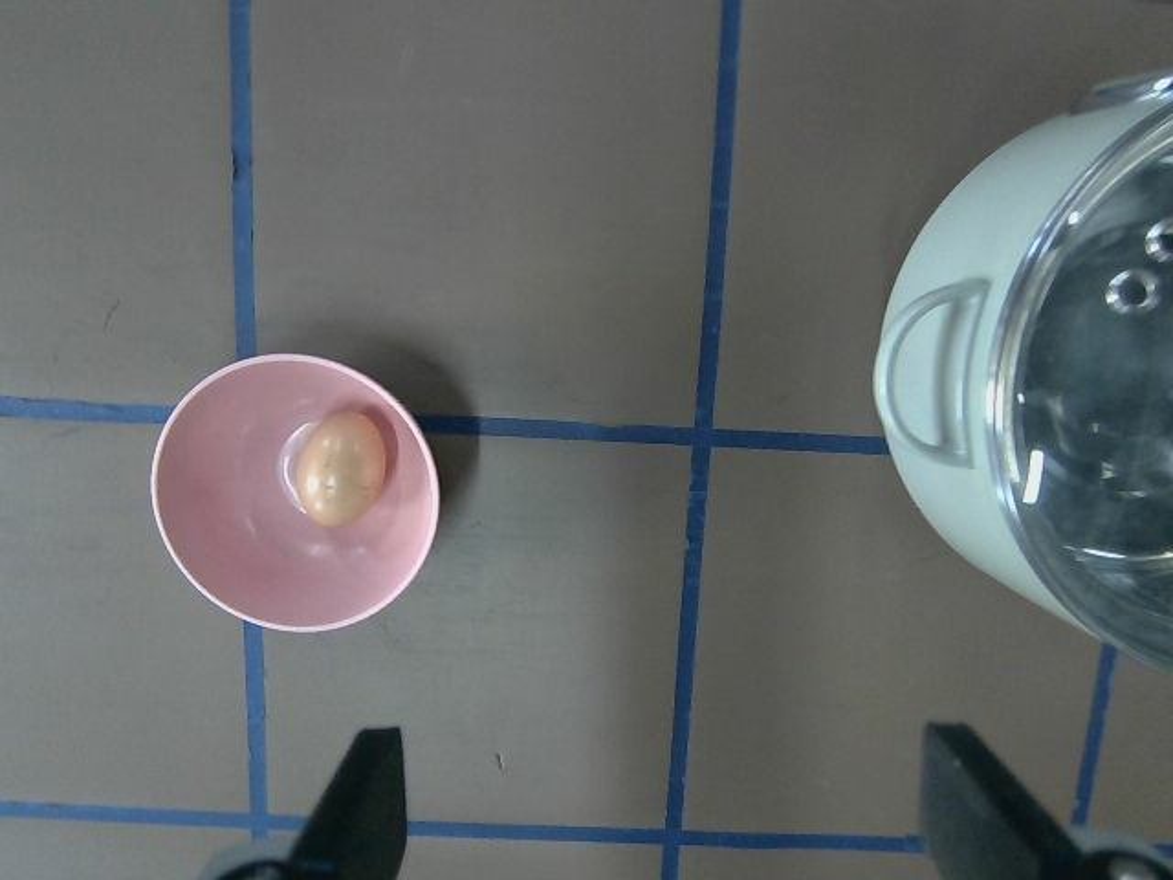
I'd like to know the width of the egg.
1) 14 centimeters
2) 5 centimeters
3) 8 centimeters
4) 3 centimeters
2)
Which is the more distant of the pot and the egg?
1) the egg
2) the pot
1)
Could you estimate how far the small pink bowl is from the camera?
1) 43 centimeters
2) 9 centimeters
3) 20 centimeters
1)
